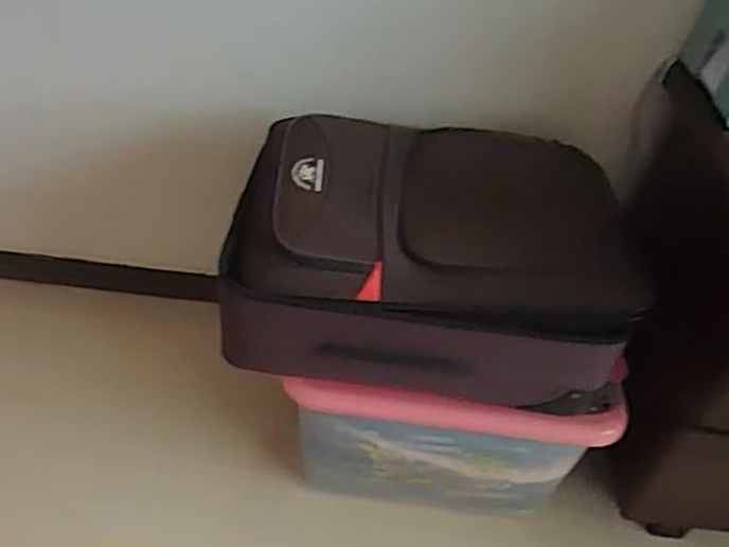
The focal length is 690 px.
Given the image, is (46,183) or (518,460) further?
(46,183)

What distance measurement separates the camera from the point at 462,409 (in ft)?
3.642

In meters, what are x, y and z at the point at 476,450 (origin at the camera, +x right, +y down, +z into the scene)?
(0.189, 0.301, 1.194)

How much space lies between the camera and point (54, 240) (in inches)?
61.54

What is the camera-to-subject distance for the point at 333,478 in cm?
135.7

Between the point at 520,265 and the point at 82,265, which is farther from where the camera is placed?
the point at 82,265

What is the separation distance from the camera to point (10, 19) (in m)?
1.214

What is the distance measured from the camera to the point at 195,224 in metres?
1.506

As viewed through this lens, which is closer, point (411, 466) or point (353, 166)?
point (353, 166)

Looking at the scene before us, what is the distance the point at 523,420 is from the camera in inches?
43.81

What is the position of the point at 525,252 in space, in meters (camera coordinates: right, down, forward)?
(0.233, -0.030, 1.025)

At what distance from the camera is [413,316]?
981mm

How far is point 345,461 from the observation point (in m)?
1.285

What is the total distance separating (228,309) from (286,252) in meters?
0.118

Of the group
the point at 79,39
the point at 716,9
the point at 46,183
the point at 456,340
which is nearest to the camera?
the point at 456,340

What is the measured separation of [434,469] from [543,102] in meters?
0.958

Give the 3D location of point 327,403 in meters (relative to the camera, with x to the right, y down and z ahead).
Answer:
(-0.060, 0.211, 1.120)

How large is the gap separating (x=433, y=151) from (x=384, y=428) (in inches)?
18.46

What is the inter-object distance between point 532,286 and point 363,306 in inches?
9.62

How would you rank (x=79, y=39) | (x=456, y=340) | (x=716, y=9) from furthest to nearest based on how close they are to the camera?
(x=79, y=39), (x=716, y=9), (x=456, y=340)

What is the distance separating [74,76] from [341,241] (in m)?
0.733

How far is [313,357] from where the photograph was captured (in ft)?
3.409

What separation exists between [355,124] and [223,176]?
386mm
